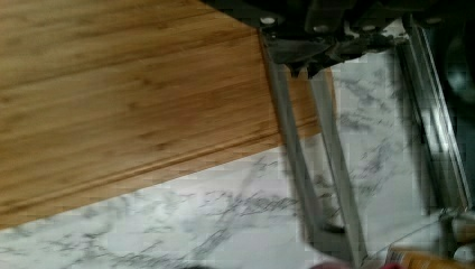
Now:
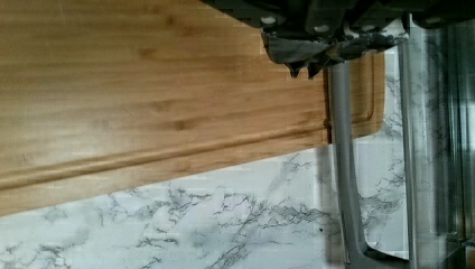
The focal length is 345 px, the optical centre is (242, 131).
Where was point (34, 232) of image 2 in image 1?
[78, 225]
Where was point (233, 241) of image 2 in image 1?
[216, 227]
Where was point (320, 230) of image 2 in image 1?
[295, 214]
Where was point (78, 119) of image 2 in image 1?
[94, 152]
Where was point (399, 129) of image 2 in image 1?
[366, 122]
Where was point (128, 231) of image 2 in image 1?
[137, 222]
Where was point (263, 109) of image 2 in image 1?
[221, 127]
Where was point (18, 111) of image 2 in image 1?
[59, 152]
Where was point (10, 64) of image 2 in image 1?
[52, 127]
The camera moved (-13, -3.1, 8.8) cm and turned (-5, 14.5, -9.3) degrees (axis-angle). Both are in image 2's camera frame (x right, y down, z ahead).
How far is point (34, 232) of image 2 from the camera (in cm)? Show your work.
Match in image 1: (78, 225)
Lens distortion: small
Without the rotation = (78, 225) rotated by (5, -14.5, 9.3) degrees = (-56, 167)
Disparity in x = -56 − 34 = -90 px
Pixels from centre = -56 − 242 = -298 px
Depth = (focal length × move right − pixels from centre × move ahead) ÷ disparity = (345 × (-13) − (-298) × 8.8) ÷ (-90) = (-4485 − (-2622.4)) ÷ (-90) = -1862.6 ÷ (-90) = 20.7 cm
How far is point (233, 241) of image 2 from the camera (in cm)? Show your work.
Match in image 1: (216, 227)
Lens distortion: small
Without the rotation = (216, 227) rotated by (5, -14.5, 9.3) degrees = (113, 187)
Disparity in x = 113 − 233 = -120 px
Pixels from centre = 113 − 242 = -129 px
Depth = (focal length × move right − pixels from centre × move ahead) ÷ disparity = (345 × (-13) − (-129) × 8.8) ÷ (-120) = (-4485 − (-1135.2)) ÷ (-120) = -3349.8 ÷ (-120) = 27.9 cm
